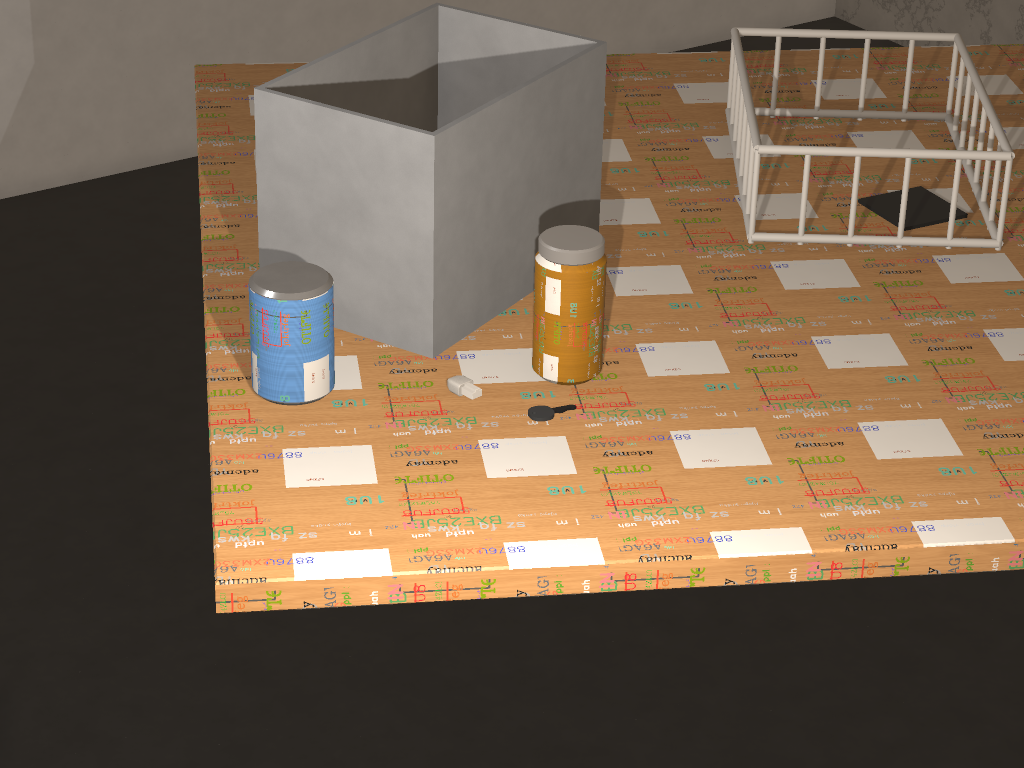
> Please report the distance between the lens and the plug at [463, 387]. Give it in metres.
2.09
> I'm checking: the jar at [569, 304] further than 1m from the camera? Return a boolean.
true
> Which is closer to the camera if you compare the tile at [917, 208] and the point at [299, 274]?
point at [299, 274]
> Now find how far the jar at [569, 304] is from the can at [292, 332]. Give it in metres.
0.25
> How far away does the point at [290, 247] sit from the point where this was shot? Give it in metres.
2.20
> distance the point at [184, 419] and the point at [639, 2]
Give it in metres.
1.98
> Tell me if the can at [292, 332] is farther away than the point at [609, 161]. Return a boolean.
false
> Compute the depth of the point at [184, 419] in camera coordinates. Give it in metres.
3.93
